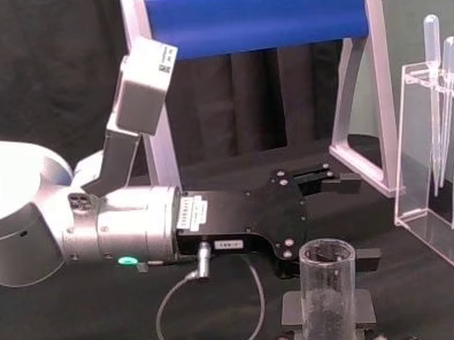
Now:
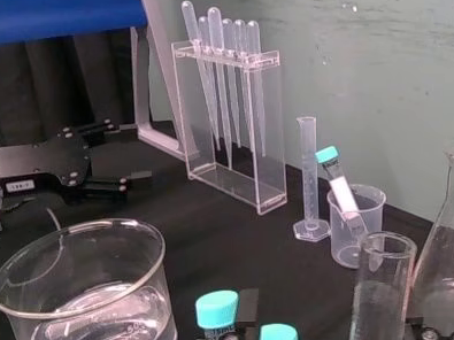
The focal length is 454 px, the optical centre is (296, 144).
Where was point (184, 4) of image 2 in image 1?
[428, 18]
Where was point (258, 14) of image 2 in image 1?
out of view
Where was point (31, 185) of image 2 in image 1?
[240, 245]
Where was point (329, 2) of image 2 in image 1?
out of view
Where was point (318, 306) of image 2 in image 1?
out of view
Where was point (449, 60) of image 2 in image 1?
out of view
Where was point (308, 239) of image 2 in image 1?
out of view
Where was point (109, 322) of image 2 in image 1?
out of view
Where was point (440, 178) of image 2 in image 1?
out of view
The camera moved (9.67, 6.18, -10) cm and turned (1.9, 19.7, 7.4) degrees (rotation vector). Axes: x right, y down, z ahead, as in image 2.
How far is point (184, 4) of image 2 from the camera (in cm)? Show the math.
In image 1: (428, 18)
Lens distortion: small
Without the rotation = (428, 18) rotated by (-1.9, -19.7, -7.4) degrees = (253, 33)
Parallax in x = 253 - 184 = 69 px
Pixels from centre = 253 - 296 = -43 px
Depth = (focal length * move right - pixels from centre * move ahead) / parallax = (454 * 9.67 - (-43) * (-10)) / 69 = (4390.18 - 430) / 69 = 3960.18 / 69 = 57.4 cm
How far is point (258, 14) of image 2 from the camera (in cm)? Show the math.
In image 1: out of view, so can't triangulate
Depth: about 108.0 cm
